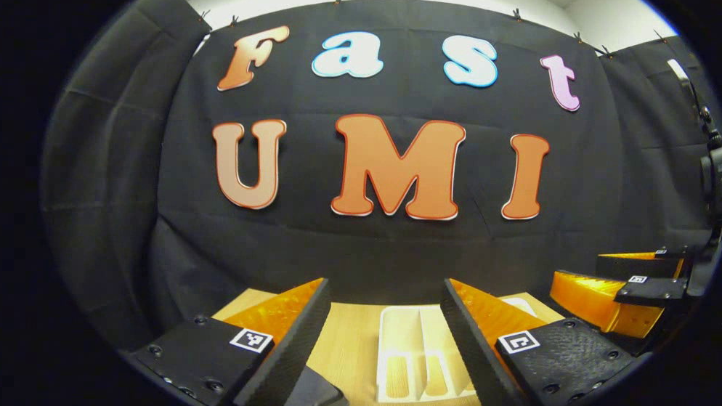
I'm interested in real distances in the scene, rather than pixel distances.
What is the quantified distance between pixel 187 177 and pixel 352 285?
2.564ft

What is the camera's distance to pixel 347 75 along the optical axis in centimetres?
59.7

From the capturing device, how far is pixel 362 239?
0.677 meters

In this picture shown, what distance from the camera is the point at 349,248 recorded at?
0.691m

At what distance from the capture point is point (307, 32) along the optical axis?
0.588m

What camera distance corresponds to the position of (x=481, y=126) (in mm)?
582

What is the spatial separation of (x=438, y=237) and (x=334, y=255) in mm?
322

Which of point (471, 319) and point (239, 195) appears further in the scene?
point (239, 195)

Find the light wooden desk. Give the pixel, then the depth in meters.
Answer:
[350, 359], 0.468 meters

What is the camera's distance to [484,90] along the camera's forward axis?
1.821ft

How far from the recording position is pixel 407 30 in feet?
1.795

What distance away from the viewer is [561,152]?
55.1cm

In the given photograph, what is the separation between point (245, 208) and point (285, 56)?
60.4 cm

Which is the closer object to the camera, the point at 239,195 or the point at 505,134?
the point at 505,134

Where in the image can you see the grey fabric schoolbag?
(306, 405)

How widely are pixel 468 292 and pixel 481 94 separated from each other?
68.6cm

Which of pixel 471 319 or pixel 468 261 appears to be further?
pixel 468 261

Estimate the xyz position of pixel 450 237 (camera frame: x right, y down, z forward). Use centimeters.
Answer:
(26.6, 11.9, 65.1)

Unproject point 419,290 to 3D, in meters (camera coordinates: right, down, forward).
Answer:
(0.190, 0.338, 0.719)
